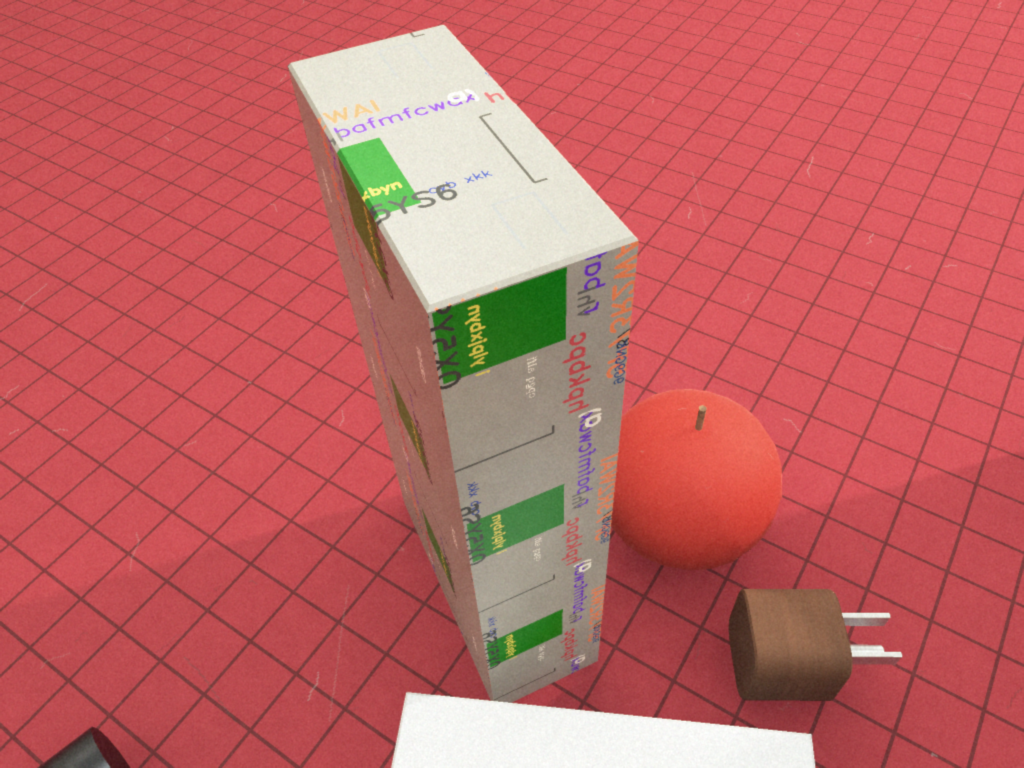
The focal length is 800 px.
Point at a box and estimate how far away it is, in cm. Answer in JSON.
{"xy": [481, 338], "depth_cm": 13.5}
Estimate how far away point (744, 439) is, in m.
0.262
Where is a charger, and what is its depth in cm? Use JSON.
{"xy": [797, 644], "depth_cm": 24.1}
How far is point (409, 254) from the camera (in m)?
0.134
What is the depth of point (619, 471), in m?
0.268
